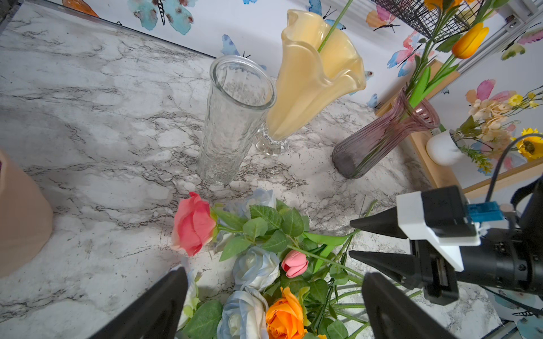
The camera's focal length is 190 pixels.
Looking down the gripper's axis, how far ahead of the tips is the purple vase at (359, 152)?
about 342 millimeters
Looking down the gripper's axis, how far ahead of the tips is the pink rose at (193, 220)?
about 110 millimeters
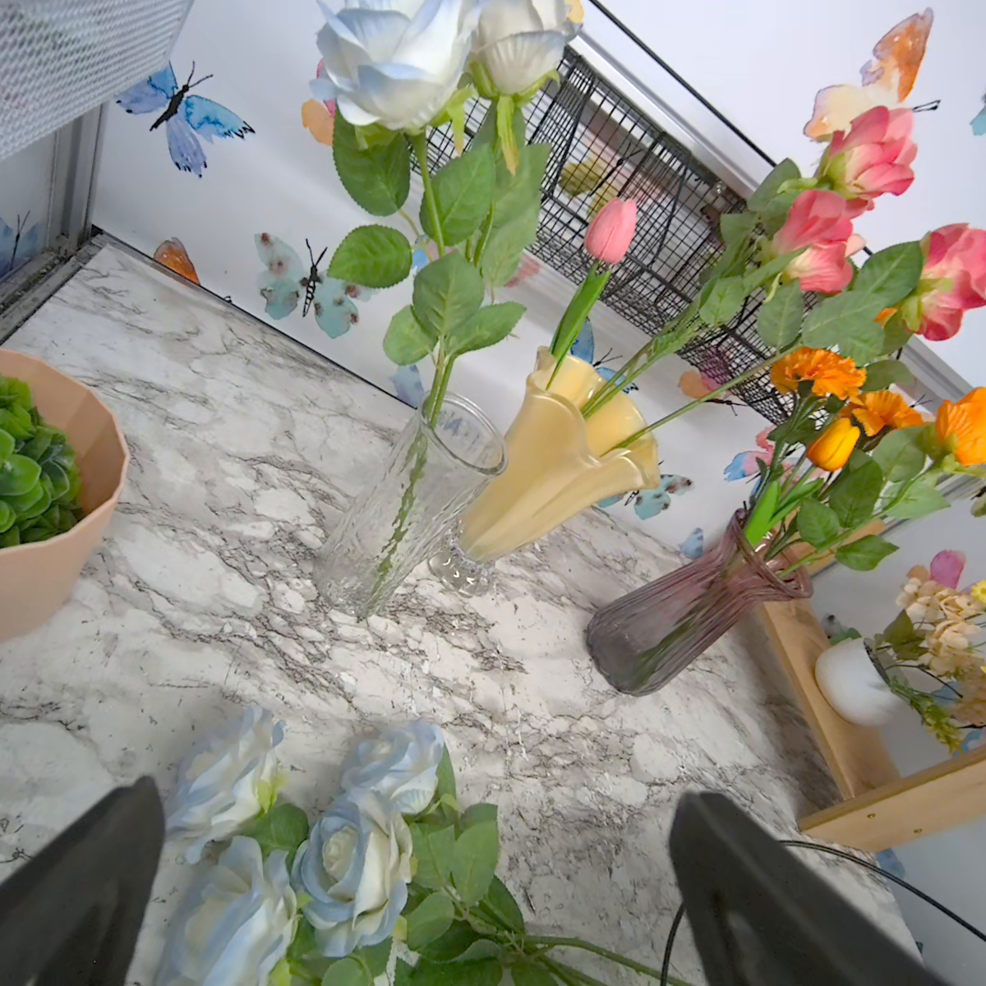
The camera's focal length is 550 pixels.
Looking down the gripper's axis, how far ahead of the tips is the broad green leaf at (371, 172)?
about 257 millimeters
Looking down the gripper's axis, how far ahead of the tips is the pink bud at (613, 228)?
about 412 millimeters
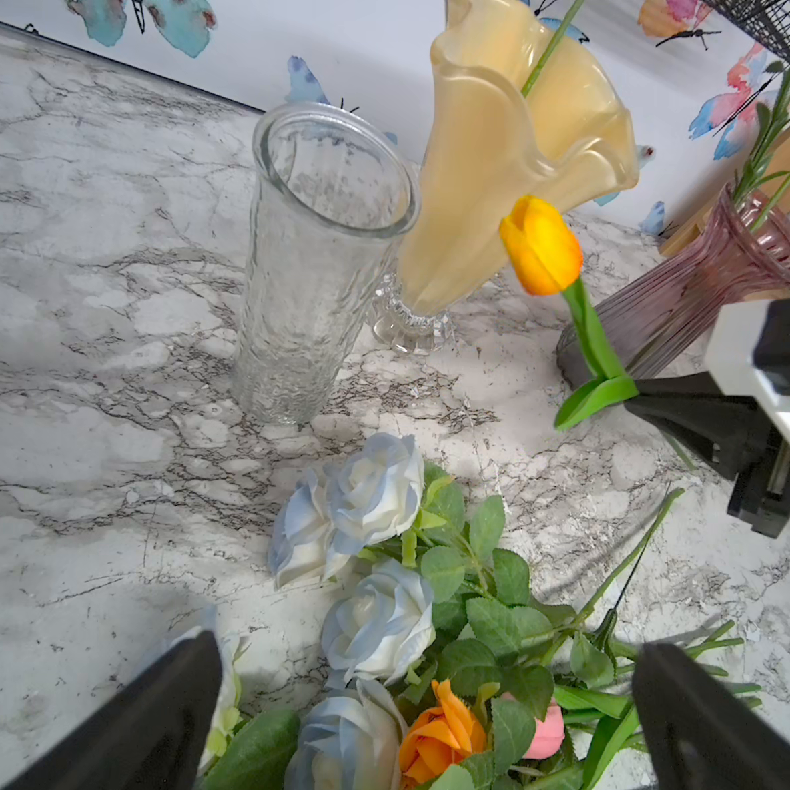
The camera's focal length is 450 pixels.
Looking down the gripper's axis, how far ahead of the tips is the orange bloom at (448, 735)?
about 64 millimeters
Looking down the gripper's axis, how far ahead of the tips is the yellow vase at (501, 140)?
about 204 millimeters
